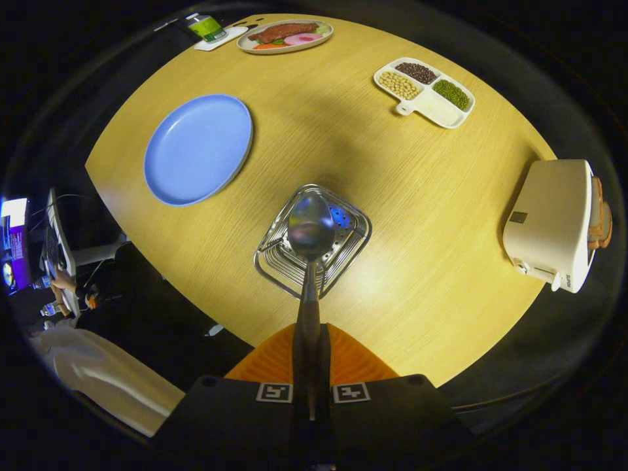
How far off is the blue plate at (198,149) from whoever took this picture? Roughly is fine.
27 cm
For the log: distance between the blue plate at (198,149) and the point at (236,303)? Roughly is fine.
28 cm
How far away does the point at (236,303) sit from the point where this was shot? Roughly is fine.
28 cm
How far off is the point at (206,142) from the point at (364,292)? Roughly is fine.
34 cm
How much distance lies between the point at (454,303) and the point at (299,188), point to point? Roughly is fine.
30 cm
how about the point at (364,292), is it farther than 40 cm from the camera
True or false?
false
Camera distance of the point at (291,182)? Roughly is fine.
27 cm
